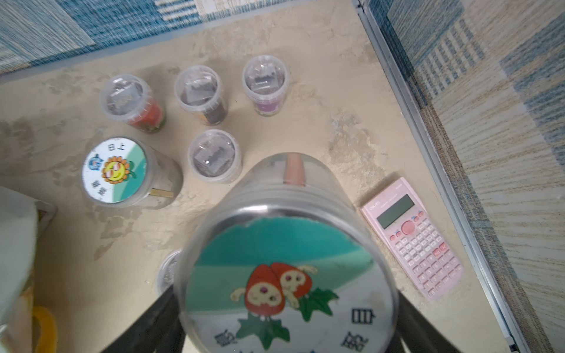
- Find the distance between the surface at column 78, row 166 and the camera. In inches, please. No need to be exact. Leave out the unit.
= 13
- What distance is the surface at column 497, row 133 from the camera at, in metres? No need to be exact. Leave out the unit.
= 0.28
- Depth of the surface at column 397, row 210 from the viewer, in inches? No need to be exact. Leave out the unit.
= 12
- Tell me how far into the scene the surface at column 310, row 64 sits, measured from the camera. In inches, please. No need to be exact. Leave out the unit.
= 15
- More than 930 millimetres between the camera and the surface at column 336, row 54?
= No
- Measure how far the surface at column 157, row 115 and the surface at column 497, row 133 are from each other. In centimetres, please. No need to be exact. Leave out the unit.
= 51
